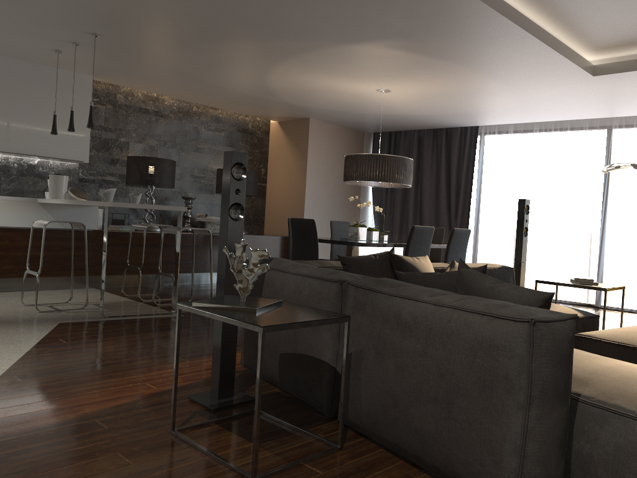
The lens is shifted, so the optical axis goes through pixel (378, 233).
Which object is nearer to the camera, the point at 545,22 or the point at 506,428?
the point at 506,428

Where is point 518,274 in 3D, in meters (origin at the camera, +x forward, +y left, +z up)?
(5.01, -1.28, -0.38)

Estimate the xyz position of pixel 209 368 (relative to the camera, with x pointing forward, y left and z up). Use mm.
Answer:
(3362, 1038, -830)

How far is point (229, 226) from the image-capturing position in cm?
274

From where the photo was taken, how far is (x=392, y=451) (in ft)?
7.55

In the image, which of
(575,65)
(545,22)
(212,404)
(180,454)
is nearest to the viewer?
(180,454)

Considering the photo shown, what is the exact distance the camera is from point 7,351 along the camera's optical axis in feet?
11.3

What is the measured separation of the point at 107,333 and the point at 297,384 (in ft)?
6.88

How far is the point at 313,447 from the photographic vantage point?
2295 mm

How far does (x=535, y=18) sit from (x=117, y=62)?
169 inches

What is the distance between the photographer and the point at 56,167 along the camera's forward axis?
6.58 m

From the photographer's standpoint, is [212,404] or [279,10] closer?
[212,404]

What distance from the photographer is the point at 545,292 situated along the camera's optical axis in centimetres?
214

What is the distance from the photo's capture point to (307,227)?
549 centimetres

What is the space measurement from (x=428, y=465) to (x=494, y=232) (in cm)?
660

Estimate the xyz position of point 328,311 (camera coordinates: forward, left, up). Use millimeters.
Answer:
(2345, 217, -334)

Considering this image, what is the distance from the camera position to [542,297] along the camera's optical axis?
2131mm

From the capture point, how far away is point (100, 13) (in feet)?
14.4

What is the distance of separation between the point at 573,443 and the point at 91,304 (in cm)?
484

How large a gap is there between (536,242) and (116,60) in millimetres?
5889

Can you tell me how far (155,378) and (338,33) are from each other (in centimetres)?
299

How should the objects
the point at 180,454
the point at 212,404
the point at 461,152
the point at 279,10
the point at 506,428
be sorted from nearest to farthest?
the point at 506,428 → the point at 180,454 → the point at 212,404 → the point at 279,10 → the point at 461,152

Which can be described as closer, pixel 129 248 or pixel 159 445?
pixel 159 445
